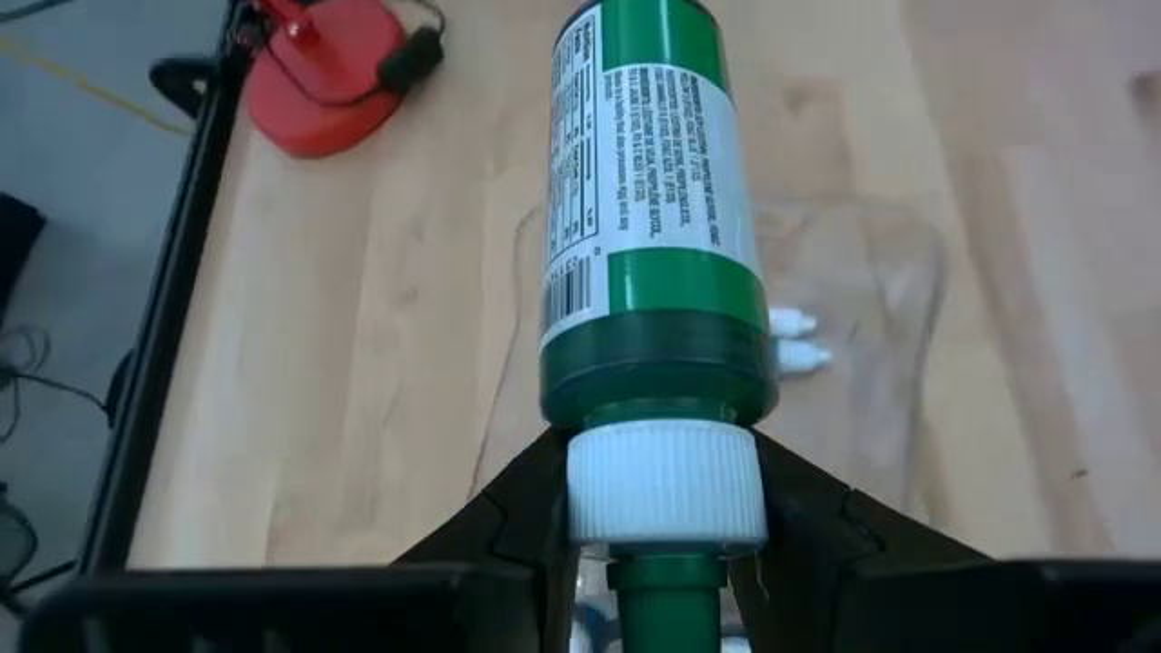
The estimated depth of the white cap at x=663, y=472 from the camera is 7.4 cm.
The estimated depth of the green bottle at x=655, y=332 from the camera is 7.9 cm.
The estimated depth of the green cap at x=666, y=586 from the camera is 7.4 cm.
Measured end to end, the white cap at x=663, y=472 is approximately 2.5 cm.
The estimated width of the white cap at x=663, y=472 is 1.5 cm.
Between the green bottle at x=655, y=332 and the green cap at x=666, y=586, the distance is 3.2 cm.
